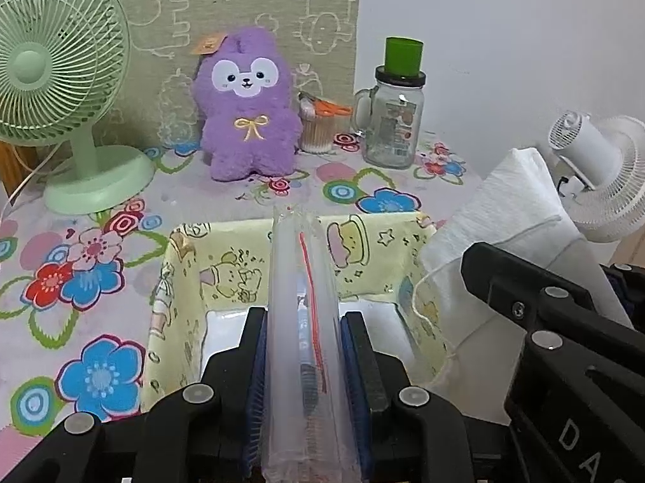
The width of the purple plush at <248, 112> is 13.2 centimetres.
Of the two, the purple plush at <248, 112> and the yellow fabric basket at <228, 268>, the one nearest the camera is the yellow fabric basket.
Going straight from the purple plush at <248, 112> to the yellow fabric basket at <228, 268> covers 27.1 centimetres.
